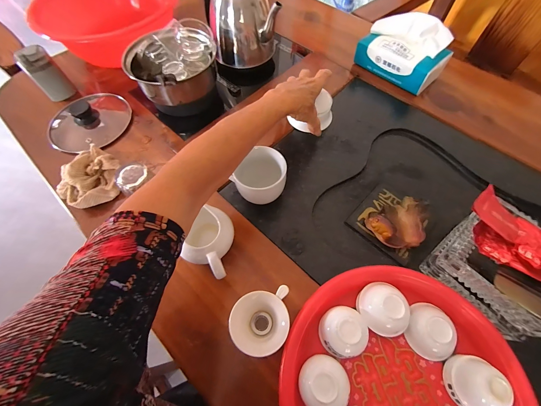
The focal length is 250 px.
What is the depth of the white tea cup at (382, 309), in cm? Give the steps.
Endpoints: (383, 282), (383, 336)
True size ≈ 6.7 cm
Apparent size = 336 − 282 = 54 px
Distance from the camera = focal length × true size / apparent size = 250 × 6.7 / 54 = 31.0 cm
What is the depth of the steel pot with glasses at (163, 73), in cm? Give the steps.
Endpoints: (183, 18), (183, 117)
True size ≈ 18.8 cm
Apparent size = 117 − 18 = 99 px
Distance from the camera = focal length × true size / apparent size = 250 × 18.8 / 99 = 47.5 cm
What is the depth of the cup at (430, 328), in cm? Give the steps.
Endpoints: (430, 303), (430, 360)
True size ≈ 6.8 cm
Apparent size = 360 − 303 = 57 px
Distance from the camera = focal length × true size / apparent size = 250 × 6.8 / 57 = 29.8 cm
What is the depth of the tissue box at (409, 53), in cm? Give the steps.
Endpoints: (371, 26), (445, 65)
True size ≈ 17.0 cm
Apparent size = √((445 − 371)² + (65 − 26)²) = 84 px
Distance from the camera = focal length × true size / apparent size = 250 × 17.0 / 84 = 50.6 cm
